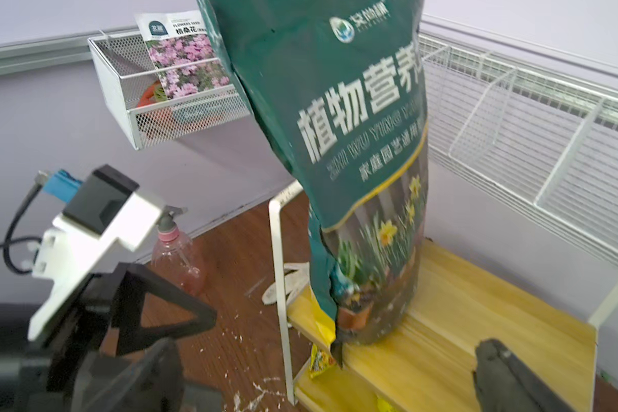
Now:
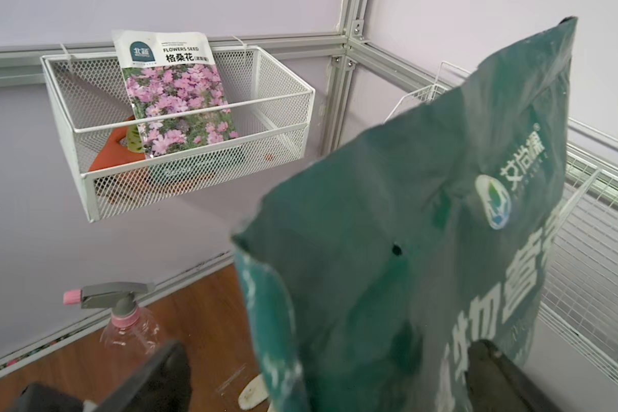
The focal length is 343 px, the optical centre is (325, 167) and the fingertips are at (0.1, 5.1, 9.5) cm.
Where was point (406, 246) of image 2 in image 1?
[278, 31]
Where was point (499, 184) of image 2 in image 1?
[347, 22]
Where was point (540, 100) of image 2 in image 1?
out of view
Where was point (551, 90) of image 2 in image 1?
out of view
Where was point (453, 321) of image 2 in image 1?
[325, 89]
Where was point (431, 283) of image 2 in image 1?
[301, 55]
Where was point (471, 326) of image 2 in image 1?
[343, 101]
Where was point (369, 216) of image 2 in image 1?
[256, 13]
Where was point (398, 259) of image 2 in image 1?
[274, 34]
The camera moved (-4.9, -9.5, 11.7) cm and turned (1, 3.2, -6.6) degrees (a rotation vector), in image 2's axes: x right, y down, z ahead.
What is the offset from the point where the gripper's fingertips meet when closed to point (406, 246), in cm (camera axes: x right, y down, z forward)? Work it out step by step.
In image 1: (278, 31)
Lens distortion: small, but non-square pixels can throw off triangulation
Depth ≈ 8.6 cm
Right of the camera ≈ 2.0 cm
Down from the camera ≈ 1.8 cm
From the fingertips = (right, down, depth) - fingertips = (2.0, 1.8, 8.6) - (0.1, 5.1, 9.5) = (1.9, -3.3, -0.9) cm
Between the fingers? no
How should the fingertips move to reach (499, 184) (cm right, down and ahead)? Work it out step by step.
In image 1: (347, 22)
Lens distortion: small
Corrected for the turn = (347, 22) rotated by (-1, -3.2, 6.6) degrees = (344, 32)
Parallax in x = 344 - 499 = -155 px
Pixels from centre = 344 - 325 = 19 px
Depth = (focal length · move right - pixels from centre · move ahead) / parallax = (343 · (-4.9) - 19 · 11.7) / (-155) = (-1680.7 - 222.3) / (-155) = -1903 / (-155) = 12.3 cm
Right of the camera = (x - centre x) · depth / focal length = (499 - 325) · 12.3 / 343 = 6.2 cm
Down from the camera = (y - centre y) · depth / focal length = (184 - 167) · 12.3 / 343 = 0.6 cm
From the fingertips = (right, down, depth) - fingertips = (6.2, 0.6, 12.3) - (0.1, 5.1, 9.5) = (6.1, -4.5, 2.8) cm
Between the fingers? no
